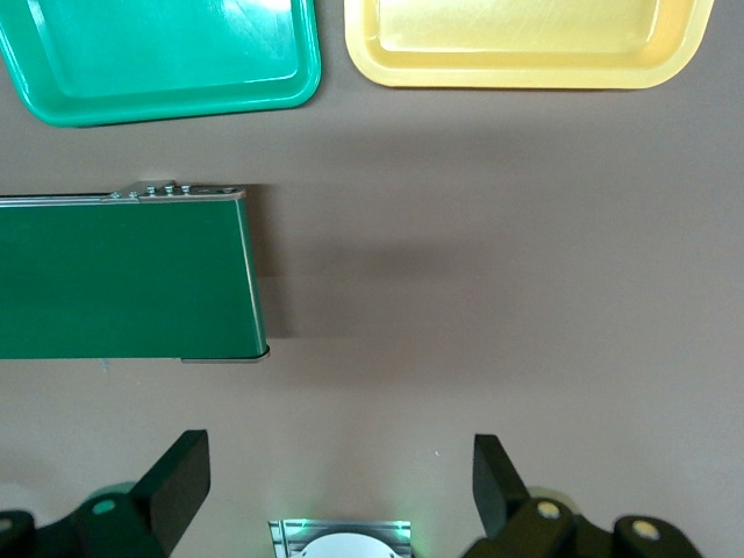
<question>please estimate depth for the yellow tray at (407, 43)
In mm, please.</question>
<answer>Somewhere near 361 mm.</answer>
<question>What advance is still needed to bring the fingertips level with the green tray at (94, 63)? In mm, please.</question>
<answer>242 mm more.</answer>
<question>which direction should the robot hand go, and how much, to face the green tray at (94, 63) straight on
In mm, please.</question>
<answer>224 mm to the left and 218 mm up should do it.</answer>
<question>Compute the lateral displacement of the yellow tray at (407, 43) from the center of the fingertips. In mm, please.</question>
<answer>Best guess: 39 mm to the right.</answer>
